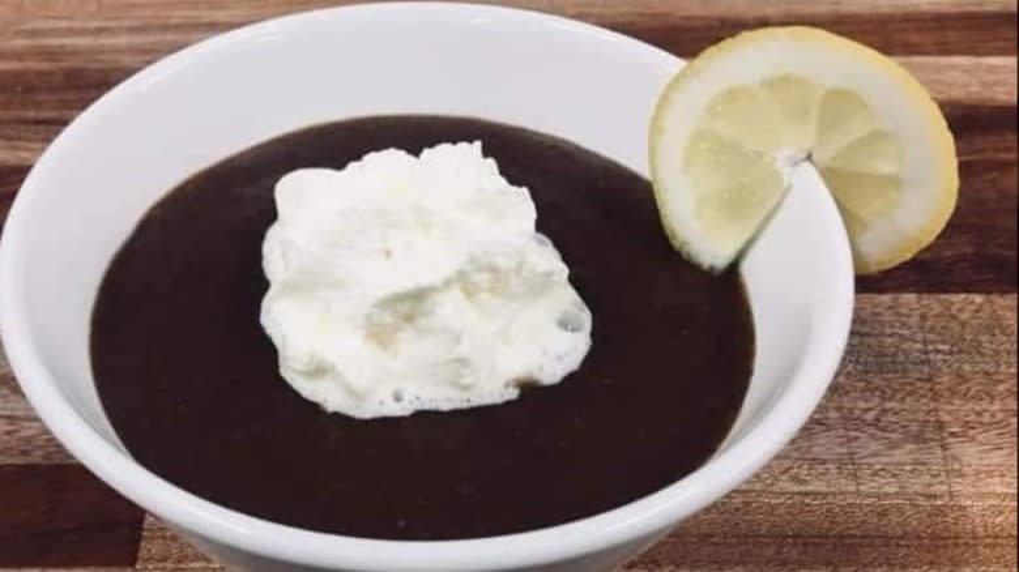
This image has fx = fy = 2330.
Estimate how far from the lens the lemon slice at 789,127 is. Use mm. 412 mm
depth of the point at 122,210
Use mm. 419 mm
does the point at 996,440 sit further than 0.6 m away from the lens Nope
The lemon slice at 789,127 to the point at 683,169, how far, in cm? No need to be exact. 2 cm
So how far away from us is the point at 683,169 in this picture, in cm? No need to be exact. 41 cm
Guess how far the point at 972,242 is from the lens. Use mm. 477 mm
